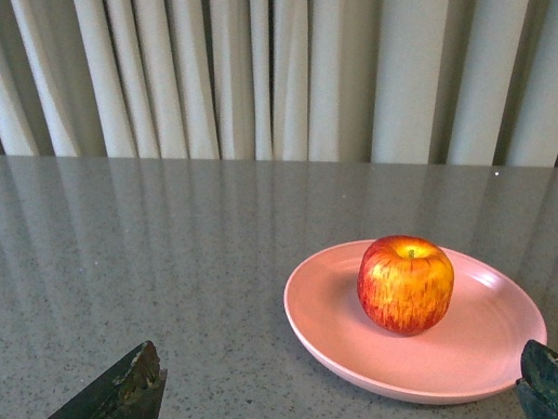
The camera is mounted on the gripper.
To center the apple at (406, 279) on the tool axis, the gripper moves 6.9 centimeters to the right and 9.5 centimeters down.
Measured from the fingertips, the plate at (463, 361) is 24.5 centimeters away.
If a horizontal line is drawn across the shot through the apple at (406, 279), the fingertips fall below it.
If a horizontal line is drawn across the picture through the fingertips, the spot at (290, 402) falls below it.
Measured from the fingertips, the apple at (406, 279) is 21.1 centimeters away.
